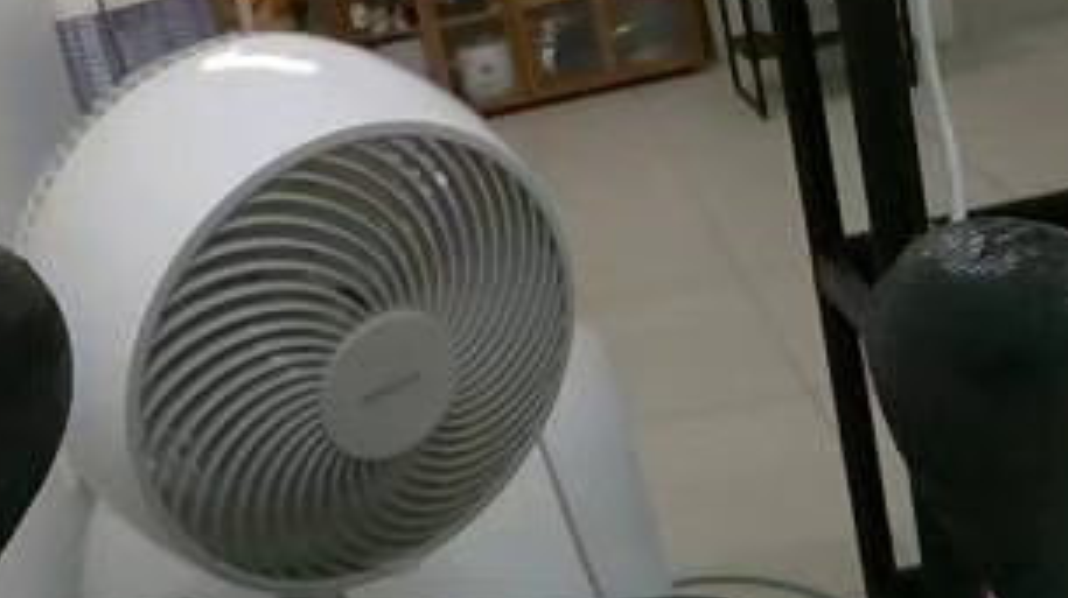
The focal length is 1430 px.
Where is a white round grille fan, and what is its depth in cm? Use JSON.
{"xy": [309, 274], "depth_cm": 64.5}
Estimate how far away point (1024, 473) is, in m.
0.09
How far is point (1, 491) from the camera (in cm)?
9.2
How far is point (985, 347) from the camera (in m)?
0.09
